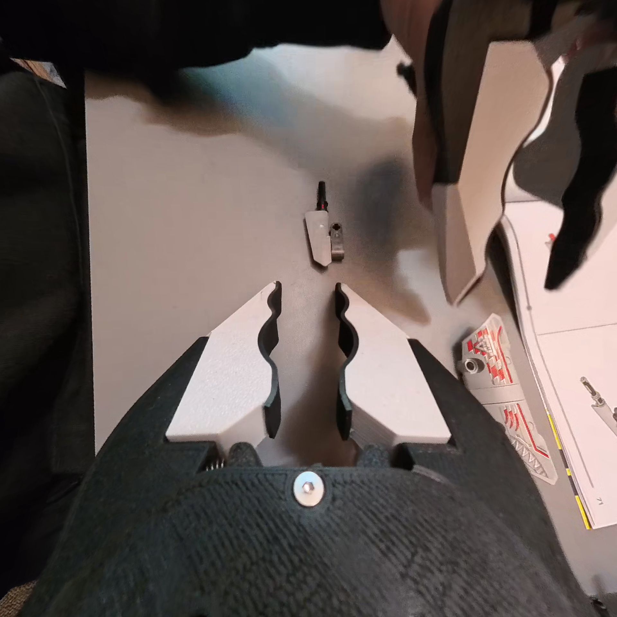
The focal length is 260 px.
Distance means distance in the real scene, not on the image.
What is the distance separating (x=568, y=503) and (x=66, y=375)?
0.271 metres

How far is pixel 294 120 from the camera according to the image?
19.3 centimetres

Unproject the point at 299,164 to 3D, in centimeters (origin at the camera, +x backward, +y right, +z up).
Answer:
(-18.2, -0.6, 10.1)

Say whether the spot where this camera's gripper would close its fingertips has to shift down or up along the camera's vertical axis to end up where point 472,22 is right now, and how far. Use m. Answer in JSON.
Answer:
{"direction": "up", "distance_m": 0.072}

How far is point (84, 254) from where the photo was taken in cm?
15.7

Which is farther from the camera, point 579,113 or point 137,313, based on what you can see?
point 137,313

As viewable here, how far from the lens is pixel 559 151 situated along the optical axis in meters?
0.121

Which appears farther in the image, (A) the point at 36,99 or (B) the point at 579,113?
(A) the point at 36,99

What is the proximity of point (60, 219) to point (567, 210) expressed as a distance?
0.267 m

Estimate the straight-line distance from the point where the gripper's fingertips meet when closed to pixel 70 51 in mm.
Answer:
225

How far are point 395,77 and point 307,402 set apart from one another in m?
0.261

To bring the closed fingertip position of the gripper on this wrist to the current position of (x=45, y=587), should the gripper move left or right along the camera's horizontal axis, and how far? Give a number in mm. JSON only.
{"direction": "left", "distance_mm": 42}

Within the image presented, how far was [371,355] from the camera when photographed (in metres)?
0.086

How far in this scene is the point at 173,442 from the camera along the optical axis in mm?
62

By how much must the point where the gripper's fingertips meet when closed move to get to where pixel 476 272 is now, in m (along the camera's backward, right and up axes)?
(0.033, 0.077, 0.002)

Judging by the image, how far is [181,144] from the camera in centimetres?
17.9

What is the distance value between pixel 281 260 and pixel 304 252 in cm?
1.5

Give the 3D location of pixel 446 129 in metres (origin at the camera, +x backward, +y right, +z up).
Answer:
(-0.091, 0.049, 0.063)

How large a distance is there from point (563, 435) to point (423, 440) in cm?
14.5

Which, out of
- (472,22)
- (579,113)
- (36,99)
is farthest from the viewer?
(36,99)

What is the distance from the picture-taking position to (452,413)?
0.068 meters

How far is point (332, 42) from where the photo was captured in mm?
153

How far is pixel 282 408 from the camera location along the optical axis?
137mm

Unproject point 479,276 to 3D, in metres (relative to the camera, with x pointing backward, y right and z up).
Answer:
(-0.122, 0.081, 0.015)

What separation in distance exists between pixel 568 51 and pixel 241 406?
0.186 metres

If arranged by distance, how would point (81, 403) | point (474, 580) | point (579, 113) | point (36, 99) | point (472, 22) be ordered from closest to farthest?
point (474, 580)
point (472, 22)
point (579, 113)
point (81, 403)
point (36, 99)

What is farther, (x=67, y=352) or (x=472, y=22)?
(x=67, y=352)
